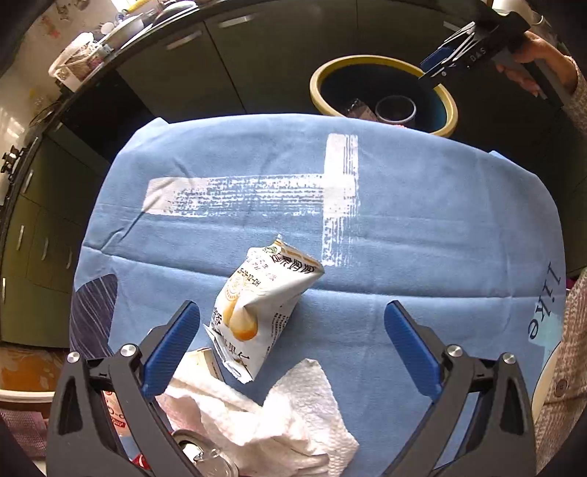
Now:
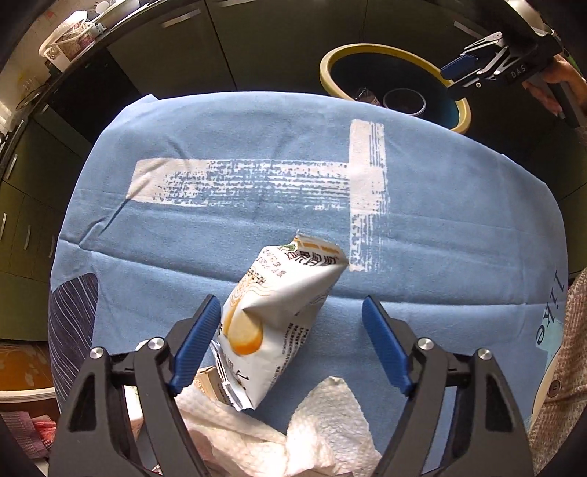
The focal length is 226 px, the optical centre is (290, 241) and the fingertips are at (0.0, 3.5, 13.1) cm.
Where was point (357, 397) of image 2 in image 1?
[329, 379]
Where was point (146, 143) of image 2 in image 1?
[156, 164]
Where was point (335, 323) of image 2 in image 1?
[309, 310]
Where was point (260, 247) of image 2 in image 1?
[247, 248]
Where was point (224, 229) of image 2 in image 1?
[220, 234]
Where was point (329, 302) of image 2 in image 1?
[305, 293]
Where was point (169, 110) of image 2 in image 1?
[175, 134]
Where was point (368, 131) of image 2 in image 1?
[343, 144]
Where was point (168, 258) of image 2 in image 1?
[176, 259]
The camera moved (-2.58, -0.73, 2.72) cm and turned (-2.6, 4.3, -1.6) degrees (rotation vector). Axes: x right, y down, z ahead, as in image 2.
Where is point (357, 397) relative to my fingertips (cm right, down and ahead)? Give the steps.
Same point in image 1: (329, 379)
Lens distortion: too large to triangulate
Depth by eye ≈ 11.1 cm
Right of the camera ≈ 4.2 cm
Down from the camera ≈ 9.7 cm
Offset = (right, down, depth) - fingertips = (4.2, 9.7, 11.1) - (0.0, 3.5, 13.1) = (4.2, 6.2, -2.0) cm
Between the fingers? no
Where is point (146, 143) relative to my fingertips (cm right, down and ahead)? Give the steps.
Same point in image 1: (156, 164)
Lens distortion: too large to triangulate
Depth by eye ≈ 16.2 cm
Right of the camera ≈ -13.2 cm
Down from the camera ≈ -9.0 cm
Offset = (right, down, depth) - fingertips = (-13.2, -9.0, 16.2) - (0.0, 3.5, 13.1) = (-13.2, -12.5, 3.1) cm
Between the fingers? no
